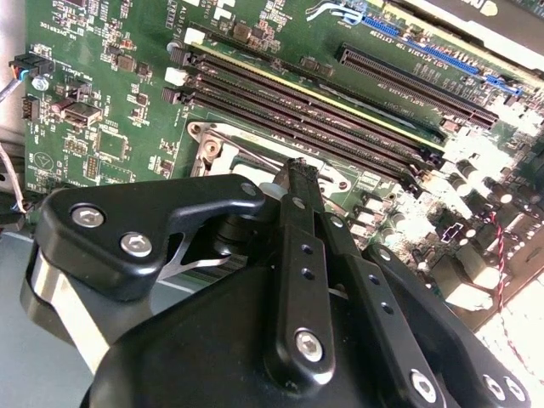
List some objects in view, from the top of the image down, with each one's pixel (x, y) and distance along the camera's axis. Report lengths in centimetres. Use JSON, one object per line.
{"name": "blue white cable", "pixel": [353, 17], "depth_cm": 14.8}
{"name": "multicolored wire cable", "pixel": [19, 75], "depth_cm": 16.2}
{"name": "green computer motherboard", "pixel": [391, 99], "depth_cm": 18.0}
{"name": "red twisted wire", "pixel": [500, 231], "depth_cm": 18.8}

